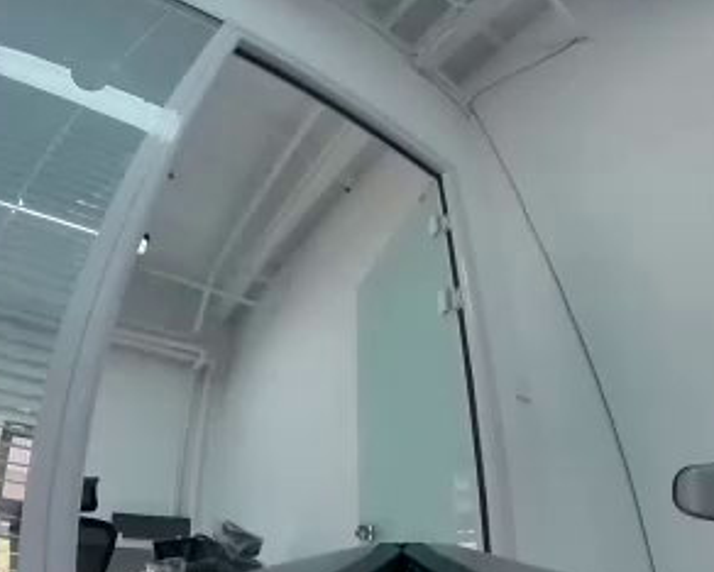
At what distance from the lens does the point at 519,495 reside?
885mm

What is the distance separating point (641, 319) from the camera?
936 mm

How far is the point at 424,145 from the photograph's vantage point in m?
1.53

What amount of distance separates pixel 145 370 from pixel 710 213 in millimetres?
4849

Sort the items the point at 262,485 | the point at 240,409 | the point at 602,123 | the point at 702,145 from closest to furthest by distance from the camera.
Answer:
1. the point at 702,145
2. the point at 602,123
3. the point at 262,485
4. the point at 240,409

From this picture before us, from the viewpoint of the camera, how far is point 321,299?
2842 millimetres

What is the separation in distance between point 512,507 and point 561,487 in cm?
22.2

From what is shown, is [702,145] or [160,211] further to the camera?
[160,211]

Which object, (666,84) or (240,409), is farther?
(240,409)

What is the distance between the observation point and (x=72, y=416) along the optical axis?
0.43m

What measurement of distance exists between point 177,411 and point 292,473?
2327 mm

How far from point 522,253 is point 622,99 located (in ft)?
2.62

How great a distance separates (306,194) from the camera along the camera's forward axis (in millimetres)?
3013

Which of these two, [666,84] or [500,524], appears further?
[666,84]

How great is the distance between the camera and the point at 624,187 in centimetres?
114.8

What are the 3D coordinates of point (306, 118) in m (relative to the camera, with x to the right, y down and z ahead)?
(-0.360, -1.183, 2.604)

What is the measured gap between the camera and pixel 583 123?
1410mm

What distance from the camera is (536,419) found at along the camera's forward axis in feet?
3.58

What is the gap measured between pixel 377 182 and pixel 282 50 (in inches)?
65.34

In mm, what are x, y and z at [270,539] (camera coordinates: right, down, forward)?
(-684, 1799, 2267)

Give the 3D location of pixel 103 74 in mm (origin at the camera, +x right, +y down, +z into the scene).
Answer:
(-579, -506, 756)

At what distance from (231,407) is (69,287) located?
374.0 centimetres

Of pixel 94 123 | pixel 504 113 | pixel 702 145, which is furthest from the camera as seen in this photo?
pixel 504 113
